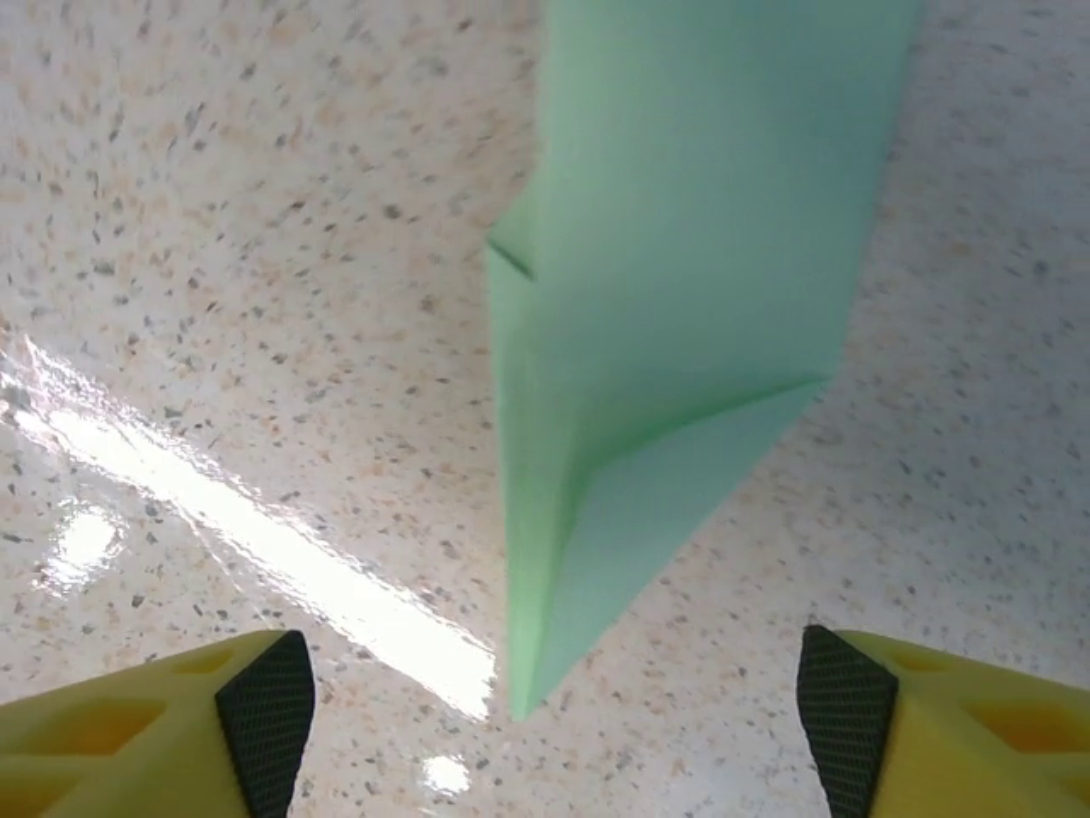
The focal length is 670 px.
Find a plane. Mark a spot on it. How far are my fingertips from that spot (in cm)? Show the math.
Where the fingertips would meet: pixel (557, 663), depth ≈ 9.3 cm
Plane: pixel (682, 307), depth ≈ 17.6 cm
Ahead = object depth - fingertip depth = 17.6 - 9.3 = 8.3 cm
Right of the fingertips ≈ 3.4 cm
Down from the fingertips ≈ -6.3 cm
Total distance = √(ahead² + right² + down²) = √(8.3² + 3.4² + (-6.3)²) = 11.0 cm
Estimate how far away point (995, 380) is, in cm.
19.3
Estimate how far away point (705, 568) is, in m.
0.190
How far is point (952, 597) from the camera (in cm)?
20.1
